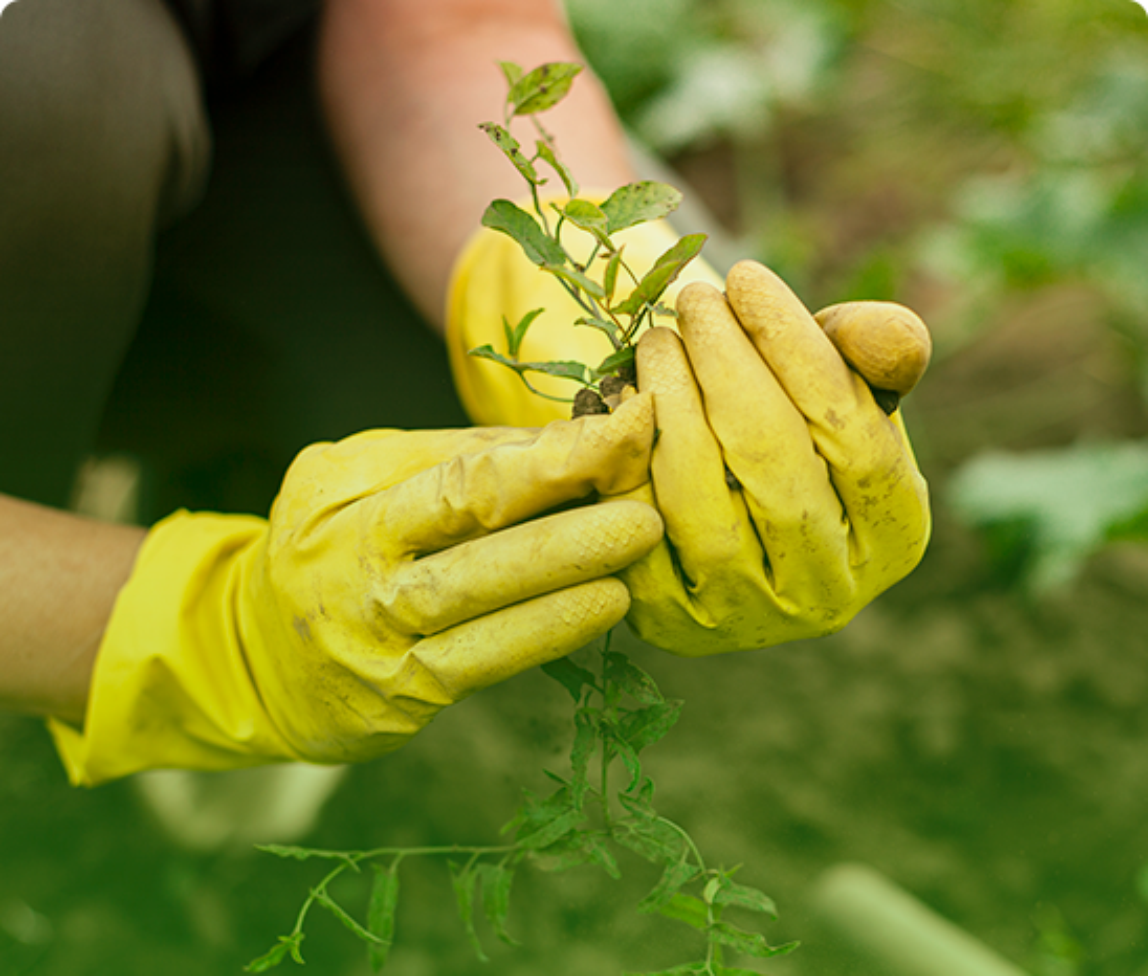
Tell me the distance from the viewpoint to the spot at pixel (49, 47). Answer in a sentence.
The spot at pixel (49, 47) has a depth from the camera of 20.4 in.
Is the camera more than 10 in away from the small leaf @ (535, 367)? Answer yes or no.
Yes.
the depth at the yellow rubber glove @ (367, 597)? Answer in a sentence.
The range from the camera to the yellow rubber glove @ (367, 597) is 17.0 in.
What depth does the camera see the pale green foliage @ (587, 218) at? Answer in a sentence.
The distance between the camera and the pale green foliage @ (587, 218) comes out to 15.4 in.
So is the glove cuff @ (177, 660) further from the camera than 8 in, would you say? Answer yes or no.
Yes.
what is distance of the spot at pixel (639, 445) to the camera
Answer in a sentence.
Seen from the camera, the spot at pixel (639, 445) lies at a depth of 16.0 in.
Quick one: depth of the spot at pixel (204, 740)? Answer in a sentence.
From the lens, the spot at pixel (204, 740) is about 20.3 in away.
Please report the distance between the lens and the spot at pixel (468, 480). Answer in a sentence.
The spot at pixel (468, 480) sits 16.5 in from the camera.
